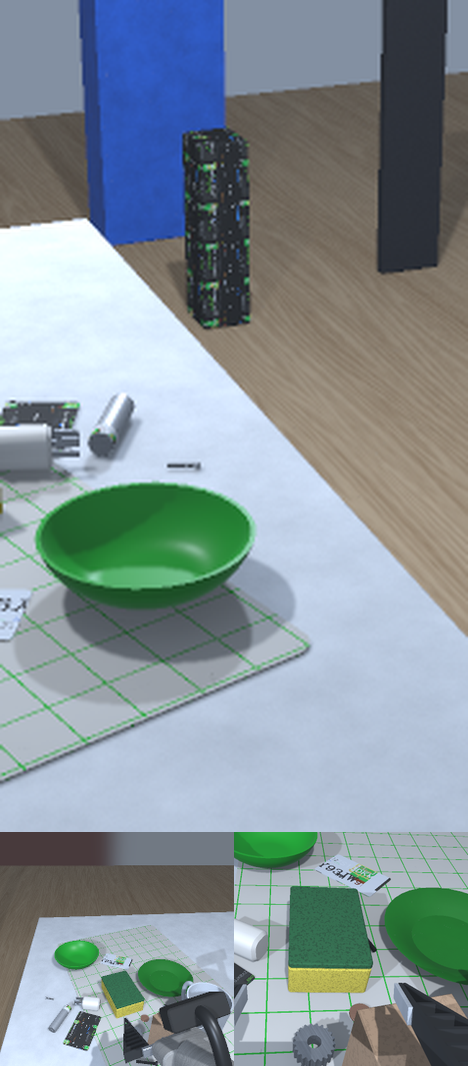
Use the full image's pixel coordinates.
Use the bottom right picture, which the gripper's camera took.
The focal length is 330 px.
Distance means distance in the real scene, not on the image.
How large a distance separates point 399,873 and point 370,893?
0.225 feet

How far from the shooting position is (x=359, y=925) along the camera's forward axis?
0.996ft

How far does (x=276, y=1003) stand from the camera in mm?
278

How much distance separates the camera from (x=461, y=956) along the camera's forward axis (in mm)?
346

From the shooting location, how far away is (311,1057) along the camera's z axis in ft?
0.773

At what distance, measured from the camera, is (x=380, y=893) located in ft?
1.353

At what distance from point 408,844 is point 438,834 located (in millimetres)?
69

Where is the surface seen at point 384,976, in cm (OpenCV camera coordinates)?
(3.1, 2.6, 31.8)

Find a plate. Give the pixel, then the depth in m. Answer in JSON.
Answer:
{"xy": [451, 932], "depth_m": 0.370}

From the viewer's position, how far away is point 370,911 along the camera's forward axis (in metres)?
0.385

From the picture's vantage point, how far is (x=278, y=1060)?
0.244 metres

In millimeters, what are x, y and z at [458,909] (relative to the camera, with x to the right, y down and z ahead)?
(122, -45, 393)

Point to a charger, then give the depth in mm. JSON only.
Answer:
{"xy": [241, 938], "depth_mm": 290}

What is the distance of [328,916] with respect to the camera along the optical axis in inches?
12.10

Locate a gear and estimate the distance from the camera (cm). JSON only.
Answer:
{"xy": [316, 1039], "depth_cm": 25.2}

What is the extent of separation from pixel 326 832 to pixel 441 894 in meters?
0.211

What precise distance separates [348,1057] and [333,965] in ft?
0.273

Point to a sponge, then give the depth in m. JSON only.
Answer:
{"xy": [327, 941], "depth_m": 0.284}
